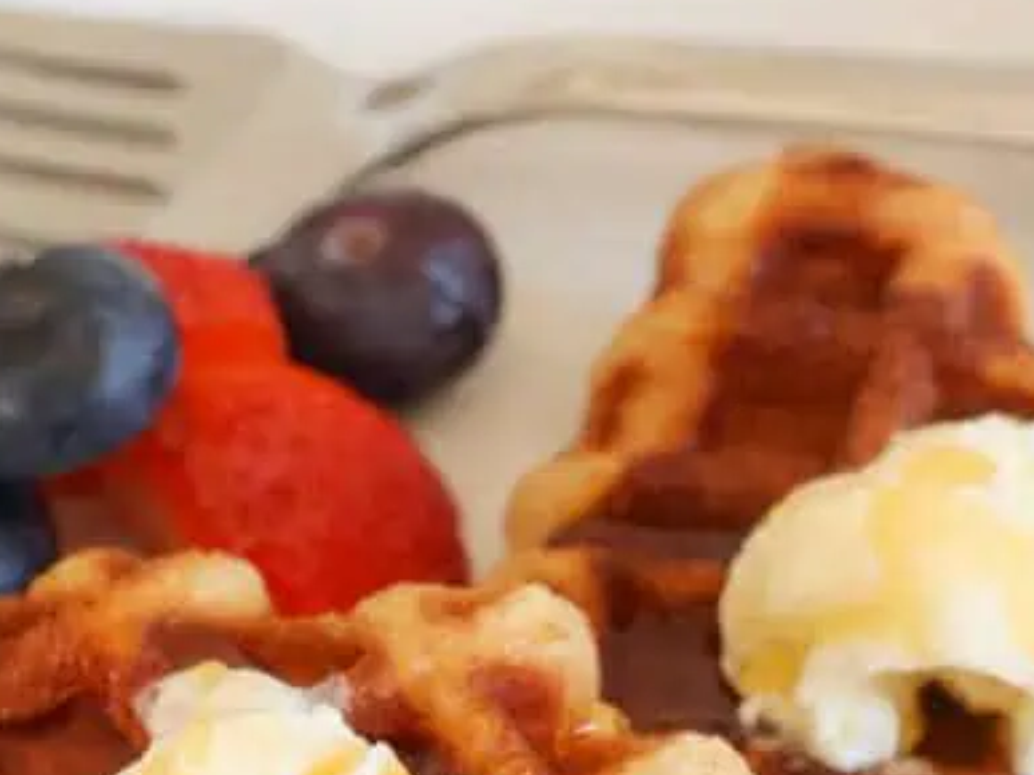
From the camera, how far is the fresh berry at pixel 273,487 in centimeters? Digits only.
=> 32
17 centimeters — is the blueberry at pixel 44,362 closer than that to the camera?
=> No.
Camera distance of the point at 973,736 in centimeters? Digits only.
=> 30
